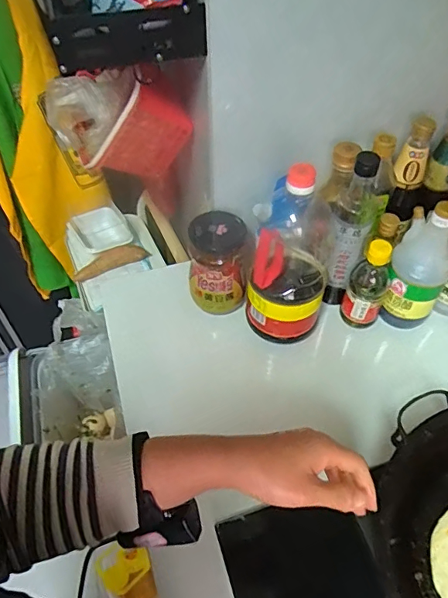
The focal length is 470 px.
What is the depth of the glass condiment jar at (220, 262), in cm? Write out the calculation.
Opposite edges: (220, 210), (220, 315)
Physical size: about 16.0 cm
Apparent size = 315 - 210 = 105 px
Depth = focal length * physical size / apparent size = 470 * 16.0 / 105 = 71.6 cm
